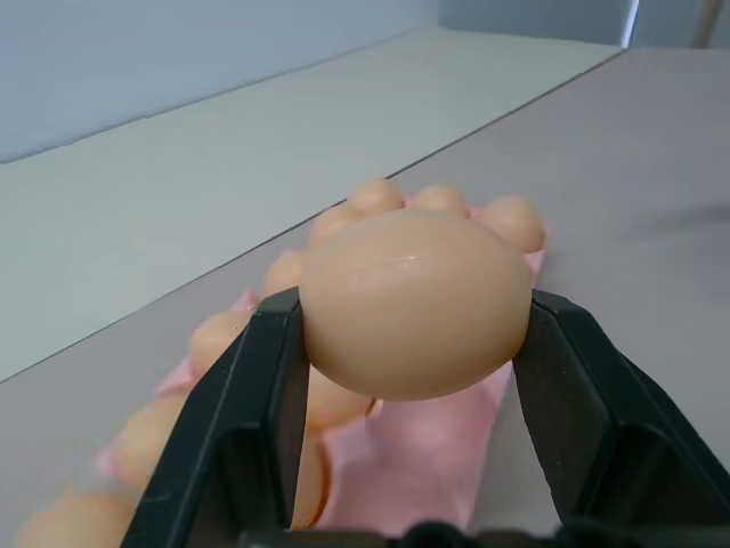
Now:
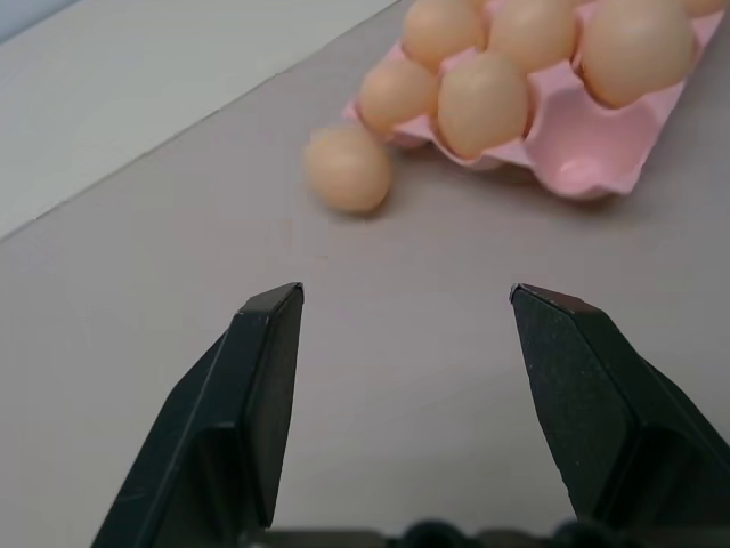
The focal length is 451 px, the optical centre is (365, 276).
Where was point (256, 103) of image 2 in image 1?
[21, 397]
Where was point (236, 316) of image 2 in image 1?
on the gripper
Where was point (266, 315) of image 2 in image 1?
on the gripper
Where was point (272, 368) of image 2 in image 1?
on the gripper
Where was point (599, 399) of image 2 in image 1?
on the gripper
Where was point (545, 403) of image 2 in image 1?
on the gripper
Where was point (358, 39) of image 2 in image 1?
[168, 315]
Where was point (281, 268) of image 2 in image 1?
out of view
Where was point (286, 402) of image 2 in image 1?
on the gripper
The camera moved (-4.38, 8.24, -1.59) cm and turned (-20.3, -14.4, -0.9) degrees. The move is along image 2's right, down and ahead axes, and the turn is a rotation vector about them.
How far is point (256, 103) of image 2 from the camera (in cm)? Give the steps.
Match in image 1: (21, 397)
Lens distortion: small
Corrected for the turn = (21, 397) rotated by (20.3, 14.4, 0.9) degrees = (180, 225)
Parallax in y = 225 - 103 = 122 px
Pixels from centre = 225 - 276 = -51 px
Depth = (focal length * move down - pixels from centre * move ahead) / parallax = (451 * 8.24 - (-51) * (-1.59)) / 122 = (3716.24 - 81.09) / 122 = 3635.15 / 122 = 29.8 cm
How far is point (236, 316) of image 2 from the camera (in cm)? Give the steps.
Match in image 1: it moves with the camera, so can't triangulate
Estimated depth ~ 7.6 cm
